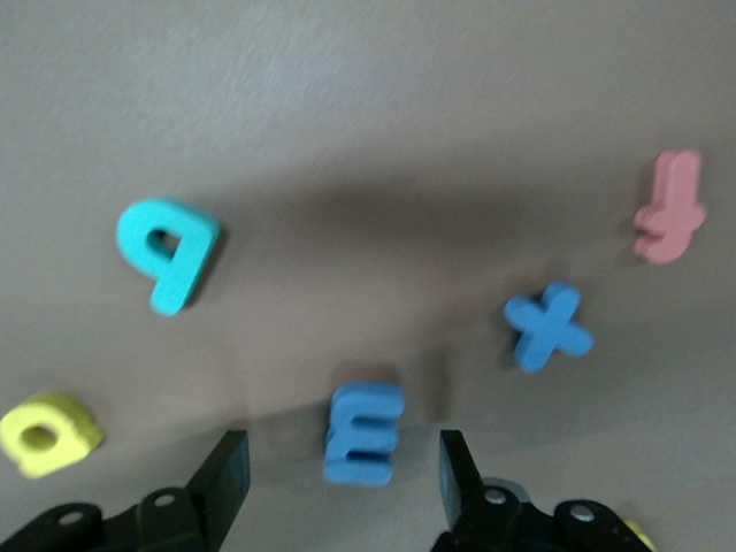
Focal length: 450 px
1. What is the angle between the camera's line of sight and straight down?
16°.
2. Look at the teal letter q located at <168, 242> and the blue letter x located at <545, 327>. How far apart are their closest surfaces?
93 millimetres.
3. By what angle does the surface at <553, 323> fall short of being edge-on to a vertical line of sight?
88°.
